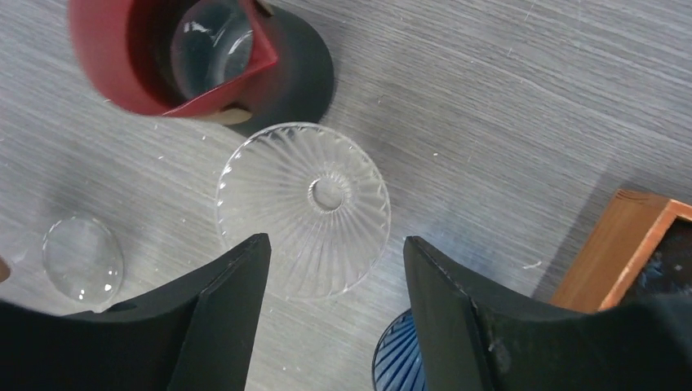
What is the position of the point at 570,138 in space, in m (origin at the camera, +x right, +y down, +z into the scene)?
(0.149, -0.041, 0.229)

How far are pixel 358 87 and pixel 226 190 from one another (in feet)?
0.39

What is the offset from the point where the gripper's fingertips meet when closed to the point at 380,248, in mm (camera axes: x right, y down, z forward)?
(24, 7, 38)

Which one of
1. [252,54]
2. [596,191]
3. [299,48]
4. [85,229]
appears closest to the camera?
[252,54]

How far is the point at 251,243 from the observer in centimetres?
12.9

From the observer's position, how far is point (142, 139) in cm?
28.6

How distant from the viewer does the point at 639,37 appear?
0.21 meters

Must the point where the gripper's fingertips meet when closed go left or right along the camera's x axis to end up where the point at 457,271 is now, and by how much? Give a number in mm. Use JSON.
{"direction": "right", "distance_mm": 36}

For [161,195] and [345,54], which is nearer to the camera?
[345,54]

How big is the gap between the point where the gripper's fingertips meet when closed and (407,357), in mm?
81

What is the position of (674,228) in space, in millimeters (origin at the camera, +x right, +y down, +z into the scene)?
(180, 15, 188)

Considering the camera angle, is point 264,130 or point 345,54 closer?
point 264,130

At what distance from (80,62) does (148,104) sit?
28mm

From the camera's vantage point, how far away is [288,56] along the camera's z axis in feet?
0.61

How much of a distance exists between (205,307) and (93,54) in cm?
12.9

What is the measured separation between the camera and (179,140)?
0.28 m

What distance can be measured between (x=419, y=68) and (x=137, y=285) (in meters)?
0.29

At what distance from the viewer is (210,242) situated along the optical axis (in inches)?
11.32

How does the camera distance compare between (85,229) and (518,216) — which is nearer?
(518,216)

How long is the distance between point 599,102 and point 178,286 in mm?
260

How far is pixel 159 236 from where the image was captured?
0.971 ft

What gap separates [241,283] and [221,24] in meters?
0.16

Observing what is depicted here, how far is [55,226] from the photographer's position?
0.32 metres

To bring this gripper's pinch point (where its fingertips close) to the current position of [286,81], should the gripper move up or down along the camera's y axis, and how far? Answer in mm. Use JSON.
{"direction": "up", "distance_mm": 82}

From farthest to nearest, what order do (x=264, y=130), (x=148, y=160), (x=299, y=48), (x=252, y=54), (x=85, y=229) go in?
(x=85, y=229), (x=148, y=160), (x=299, y=48), (x=264, y=130), (x=252, y=54)

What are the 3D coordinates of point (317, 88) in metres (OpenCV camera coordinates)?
(-0.016, -0.074, 0.233)

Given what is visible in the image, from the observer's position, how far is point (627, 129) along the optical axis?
222 mm
